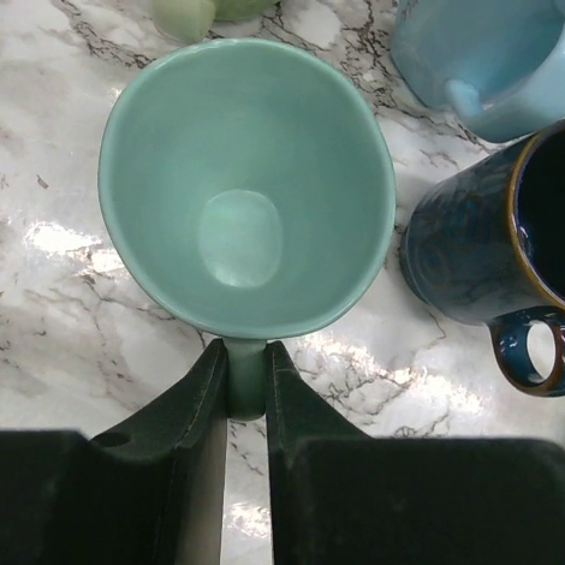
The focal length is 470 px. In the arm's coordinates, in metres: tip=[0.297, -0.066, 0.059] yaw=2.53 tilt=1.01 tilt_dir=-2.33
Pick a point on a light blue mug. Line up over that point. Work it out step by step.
Light blue mug: pixel (512, 65)
Where the gripper would land: (248, 353)
Error right in the image ≈ 0.087 m
Error up in the image ≈ 0.097 m
Image right, in the arm's axes = (cos(yaw), sin(yaw)) = (cos(2.53), sin(2.53)) = (-0.819, 0.574)
Image up, in the arm's axes = (-sin(yaw), cos(yaw)) = (-0.574, -0.819)
Move = error right · image right + error up · image up = 0.087 · (-0.819, 0.574) + 0.097 · (-0.574, -0.819) = (-0.127, -0.030) m
Goal = tip + move = (0.297, -0.066) + (-0.127, -0.030) = (0.170, -0.096) m
Distance to move = √((-0.127)² + (-0.030)²) = 0.130 m
Lined up to begin with (within 0.02 m)? 0.130 ≥ 0.02, so no
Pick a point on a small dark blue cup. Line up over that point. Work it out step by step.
Small dark blue cup: pixel (534, 235)
Where the gripper would land: (248, 353)
Error right in the image ≈ 0.124 m
Error up in the image ≈ 0.049 m
Image right, in the arm's axes = (cos(yaw), sin(yaw)) = (cos(2.53), sin(2.53)) = (-0.819, 0.574)
Image up, in the arm's axes = (-sin(yaw), cos(yaw)) = (-0.574, -0.819)
Move = error right · image right + error up · image up = 0.124 · (-0.819, 0.574) + 0.049 · (-0.574, -0.819) = (-0.130, 0.031) m
Goal = tip + move = (0.297, -0.066) + (-0.130, 0.031) = (0.167, -0.035) m
Distance to move = √((-0.130)² + 0.031²) = 0.134 m
Lined up to begin with (within 0.02 m)? 0.134 ≥ 0.02, so no
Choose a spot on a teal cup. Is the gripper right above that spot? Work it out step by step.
Teal cup: pixel (245, 179)
Where the gripper would land: (248, 353)
Error right in the image ≈ 0.005 m
Error up in the image ≈ 0.068 m
Image right, in the arm's axes = (cos(yaw), sin(yaw)) = (cos(2.53), sin(2.53)) = (-0.819, 0.574)
Image up, in the arm's axes = (-sin(yaw), cos(yaw)) = (-0.574, -0.819)
Move = error right · image right + error up · image up = 0.005 · (-0.819, 0.574) + 0.068 · (-0.574, -0.819) = (-0.043, -0.053) m
Goal = tip + move = (0.297, -0.066) + (-0.043, -0.053) = (0.254, -0.119) m
Distance to move = √((-0.043)² + (-0.053)²) = 0.068 m
Lined up (within 0.02 m)? 0.068 ≥ 0.02, so no
